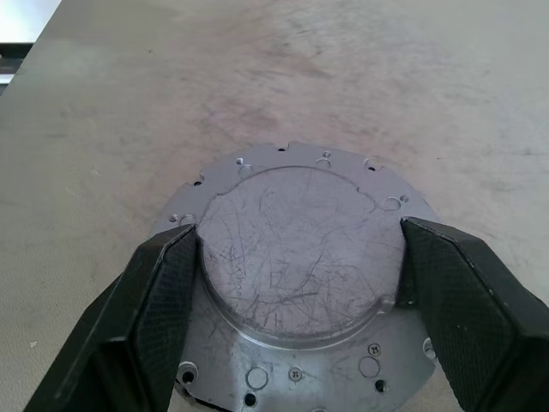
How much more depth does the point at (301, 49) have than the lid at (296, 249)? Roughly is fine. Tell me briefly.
Something like 13cm.

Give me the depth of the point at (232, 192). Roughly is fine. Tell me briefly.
The camera is 11cm from the point at (232, 192).

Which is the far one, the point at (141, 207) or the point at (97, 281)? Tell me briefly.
The point at (141, 207) is the farther one.

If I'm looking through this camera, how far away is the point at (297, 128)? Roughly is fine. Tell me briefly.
Maybe 18cm.

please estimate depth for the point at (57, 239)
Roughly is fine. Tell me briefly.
Depth: 13cm.

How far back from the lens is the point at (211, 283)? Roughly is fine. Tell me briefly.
Somewhere near 9cm.

